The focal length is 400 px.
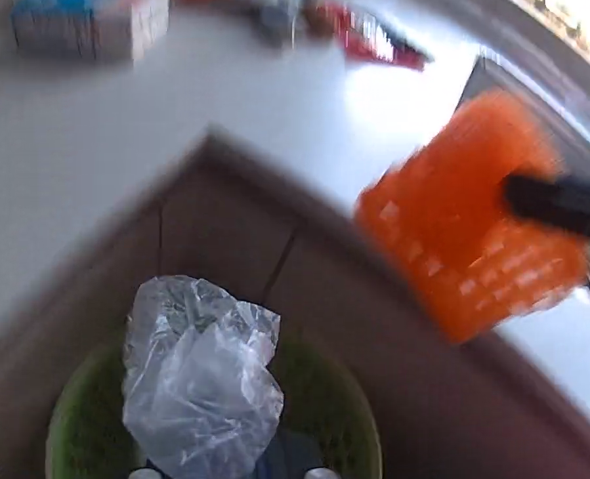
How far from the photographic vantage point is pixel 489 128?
0.128 metres

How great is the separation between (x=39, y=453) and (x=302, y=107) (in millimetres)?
344

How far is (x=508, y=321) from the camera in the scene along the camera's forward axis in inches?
8.41

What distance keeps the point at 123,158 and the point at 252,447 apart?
0.168m

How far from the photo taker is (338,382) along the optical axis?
329 millimetres

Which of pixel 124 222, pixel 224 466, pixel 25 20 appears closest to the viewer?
pixel 224 466

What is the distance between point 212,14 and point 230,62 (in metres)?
0.093

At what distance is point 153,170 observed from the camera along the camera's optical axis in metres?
0.199

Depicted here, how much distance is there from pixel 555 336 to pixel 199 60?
30.8cm

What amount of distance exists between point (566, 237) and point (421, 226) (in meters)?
0.057

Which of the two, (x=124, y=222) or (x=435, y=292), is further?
(x=124, y=222)

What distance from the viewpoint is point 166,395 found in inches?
3.16

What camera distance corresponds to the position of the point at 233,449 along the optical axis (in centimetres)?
7.7

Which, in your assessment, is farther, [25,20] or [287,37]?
[287,37]

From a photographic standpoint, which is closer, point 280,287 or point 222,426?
point 222,426

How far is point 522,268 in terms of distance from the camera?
13.3 centimetres

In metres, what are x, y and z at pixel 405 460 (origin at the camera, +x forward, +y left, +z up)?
(0.370, -0.125, -0.225)

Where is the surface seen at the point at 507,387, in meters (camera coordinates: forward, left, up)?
(0.238, -0.150, -0.093)

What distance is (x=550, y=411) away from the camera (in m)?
0.219

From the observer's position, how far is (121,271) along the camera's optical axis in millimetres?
245

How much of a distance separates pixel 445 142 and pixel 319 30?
0.256 meters

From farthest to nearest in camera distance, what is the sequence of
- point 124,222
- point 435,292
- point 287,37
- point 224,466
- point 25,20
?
point 287,37 → point 25,20 → point 124,222 → point 435,292 → point 224,466

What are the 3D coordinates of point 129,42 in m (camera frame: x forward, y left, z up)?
(0.237, 0.105, 0.140)
